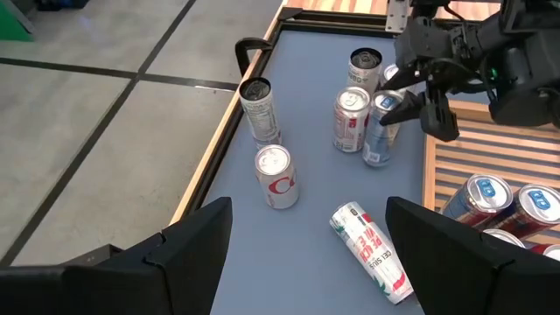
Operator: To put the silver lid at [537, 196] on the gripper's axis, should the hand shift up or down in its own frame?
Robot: down
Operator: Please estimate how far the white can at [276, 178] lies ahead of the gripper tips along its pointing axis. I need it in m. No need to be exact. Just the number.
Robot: 0.30
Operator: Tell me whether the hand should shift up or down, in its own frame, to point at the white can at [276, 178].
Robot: down
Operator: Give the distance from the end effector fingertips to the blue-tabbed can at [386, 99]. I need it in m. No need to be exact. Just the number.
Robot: 0.37
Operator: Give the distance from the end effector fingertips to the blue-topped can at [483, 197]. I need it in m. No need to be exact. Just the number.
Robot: 0.35
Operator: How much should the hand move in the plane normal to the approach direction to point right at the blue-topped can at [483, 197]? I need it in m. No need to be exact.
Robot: 0.25 right, then 0.11 down
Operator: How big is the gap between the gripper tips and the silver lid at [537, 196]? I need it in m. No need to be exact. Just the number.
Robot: 0.40
